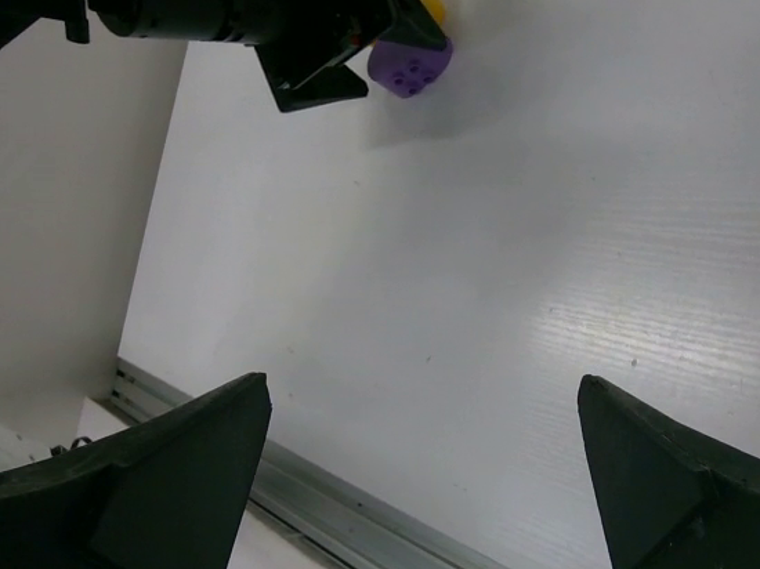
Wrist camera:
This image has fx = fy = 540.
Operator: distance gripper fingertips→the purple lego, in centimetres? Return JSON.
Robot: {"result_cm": 33}
